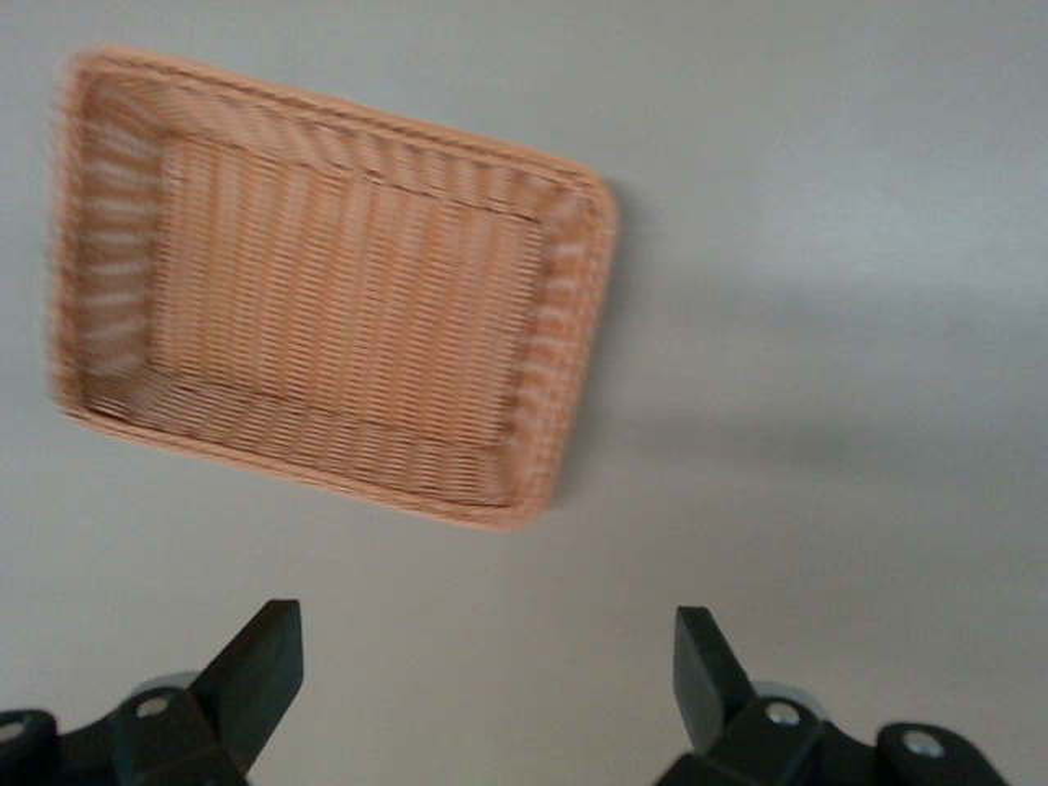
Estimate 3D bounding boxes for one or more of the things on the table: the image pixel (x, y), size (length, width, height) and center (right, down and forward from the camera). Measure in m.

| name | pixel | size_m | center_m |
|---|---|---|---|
| brown wicker basket | [323, 292] | [0.339, 0.242, 0.064] | [-0.128, -0.062, 0.431] |

